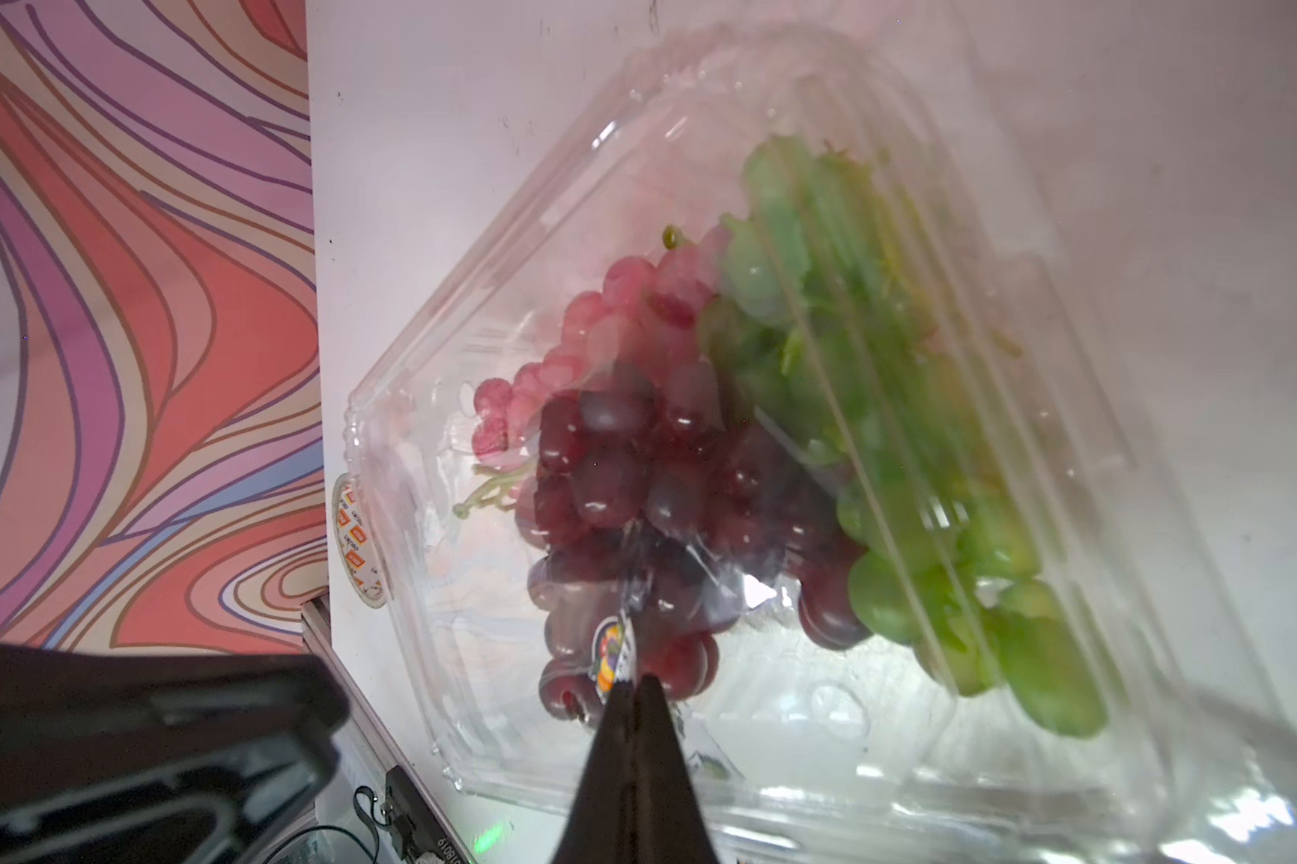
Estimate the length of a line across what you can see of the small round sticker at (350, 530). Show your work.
True span ≈ 9.3 cm
Edges: (334, 486), (378, 607)
Span in pixels = √((378 − 334)² + (607 − 486)²) = 129 px
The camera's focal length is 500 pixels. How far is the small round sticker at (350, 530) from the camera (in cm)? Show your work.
Distance = focal length × true span / span in pixels = 500 × 9.3 / 129 = 36.0 cm
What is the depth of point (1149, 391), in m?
0.113
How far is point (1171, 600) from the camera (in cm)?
11.6
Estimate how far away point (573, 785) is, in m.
0.279
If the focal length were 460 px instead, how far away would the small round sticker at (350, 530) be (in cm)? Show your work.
Distance = focal length × true span / span in pixels = 460 × 9.3 / 129 = 33.2 cm
